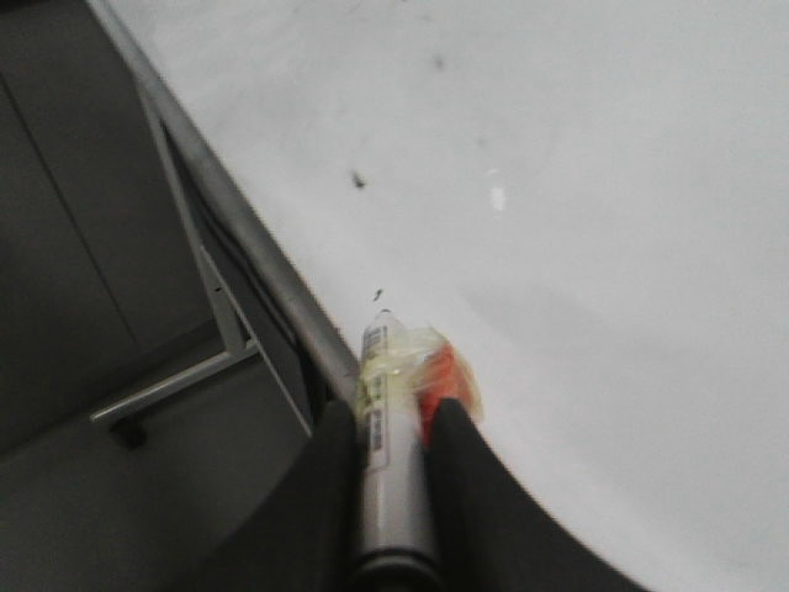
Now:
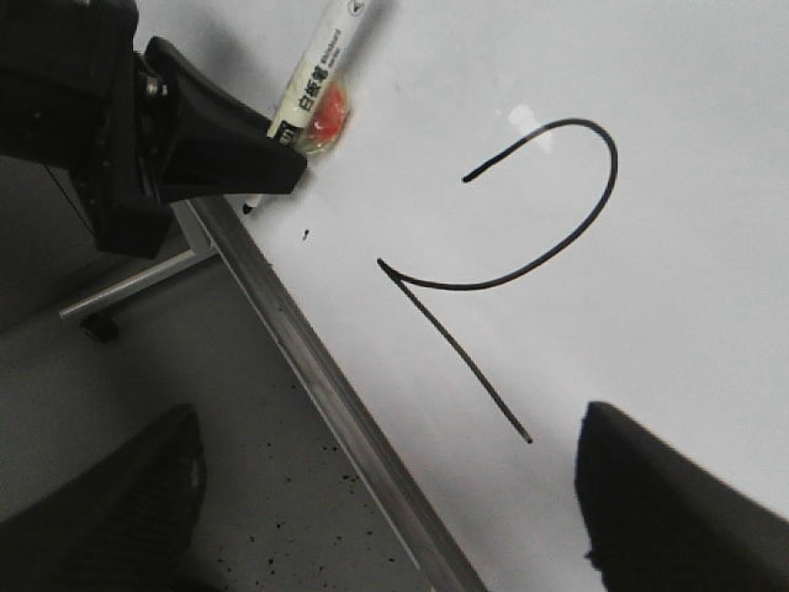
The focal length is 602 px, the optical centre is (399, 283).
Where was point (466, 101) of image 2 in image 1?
[551, 147]
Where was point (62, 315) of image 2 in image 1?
[92, 419]
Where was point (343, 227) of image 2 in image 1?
[418, 282]
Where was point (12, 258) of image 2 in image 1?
[50, 360]
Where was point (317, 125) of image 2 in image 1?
moved
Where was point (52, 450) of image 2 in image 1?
[69, 565]
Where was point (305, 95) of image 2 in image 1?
moved
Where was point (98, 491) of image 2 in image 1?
on the gripper
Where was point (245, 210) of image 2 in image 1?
hidden
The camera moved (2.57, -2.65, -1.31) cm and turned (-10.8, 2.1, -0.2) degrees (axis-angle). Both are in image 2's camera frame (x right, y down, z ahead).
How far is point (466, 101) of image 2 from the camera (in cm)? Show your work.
In image 1: (551, 147)
Lens distortion: small
Corrected for the turn = (551, 147) rotated by (10.8, -2.1, 0.2) degrees = (537, 23)
Shift in y = 23 - 101 = -78 px
Pixels from centre = 23 - 283 = -260 px
Depth = (focal length * move down - pixels from centre * move ahead) / shift = (602 * (-2.65) - (-260) * (-1.31)) / (-78) = (-1595.3 - 340.6) / (-78) = -1935.9 / (-78) = 24.8 cm
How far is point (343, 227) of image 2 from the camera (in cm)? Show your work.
In image 1: (418, 282)
Lens distortion: small
Corrected for the turn = (418, 282) rotated by (10.8, -2.1, 0.2) degrees = (396, 167)
Shift in y = 167 - 227 = -60 px
Pixels from centre = 167 - 283 = -116 px
Depth = (focal length * move down - pixels from centre * move ahead) / shift = (602 * (-2.65) - (-116) * (-1.31)) / (-60) = (-1595.3 - 151.96) / (-60) = -1747.26 / (-60) = 29.1 cm
